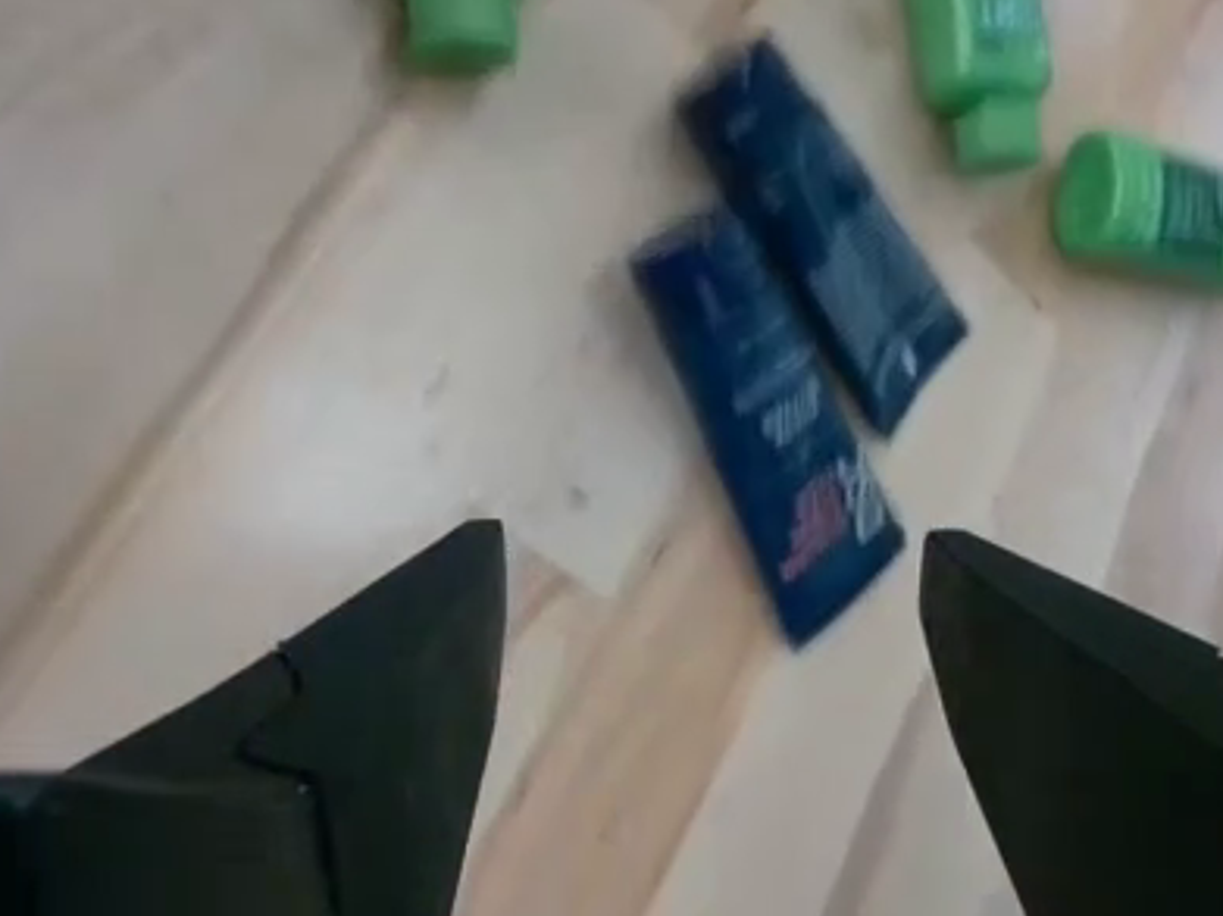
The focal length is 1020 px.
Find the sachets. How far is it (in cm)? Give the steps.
Location: (771, 429)
Edges: (691, 217), (849, 602)
Size in pixels = sqrt((849 - 691)^2 + (602 - 217)^2) = 416 px
Actual size: about 10.3 cm
Depth = focal length * actual size / size in pixels = 1020 * 10.3 / 416 = 25.3 cm
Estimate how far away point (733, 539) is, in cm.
24.6
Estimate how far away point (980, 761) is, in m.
0.09
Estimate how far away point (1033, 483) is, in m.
0.29
